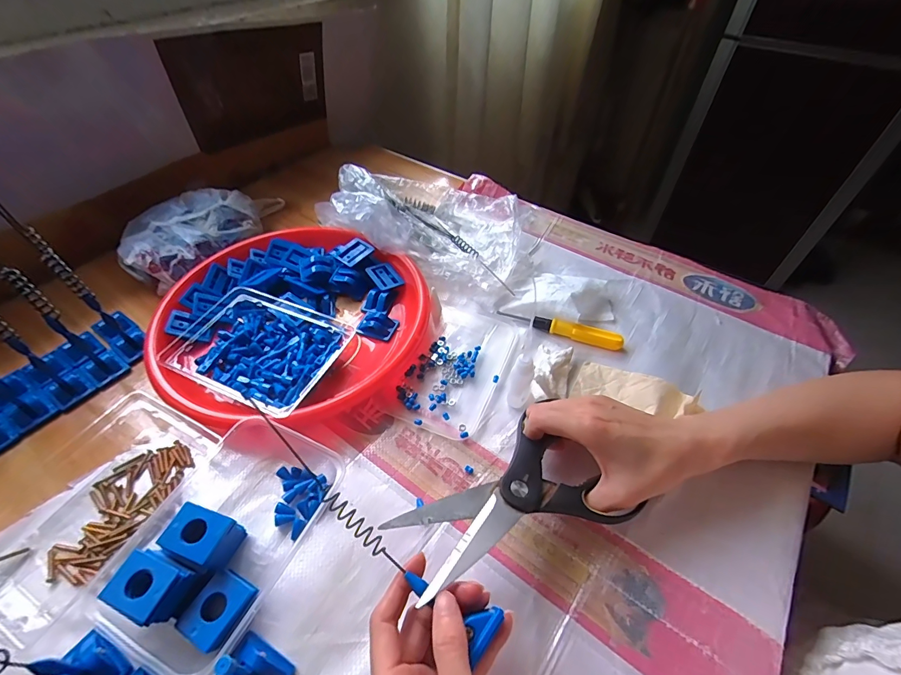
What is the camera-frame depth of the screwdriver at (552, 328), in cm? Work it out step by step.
Opposite edges: (496, 312), (624, 344)
Real size across the view ≈ 15.3 cm
Apparent size = sqrt((624 - 496)^2 + (344 - 312)^2) = 132 px
Focal length ≈ 400 px
Depth = focal length * real size / apparent size = 400 * 15.3 / 132 = 46.4 cm
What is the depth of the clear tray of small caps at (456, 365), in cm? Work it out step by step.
Opposite edges: (480, 315), (430, 431)
Real size across the view ≈ 14.0 cm
Apparent size = sqrt((480 - 430)^2 + (431 - 315)^2) = 126 px
Depth = focal length * real size / apparent size = 400 * 14.0 / 126 = 44.4 cm
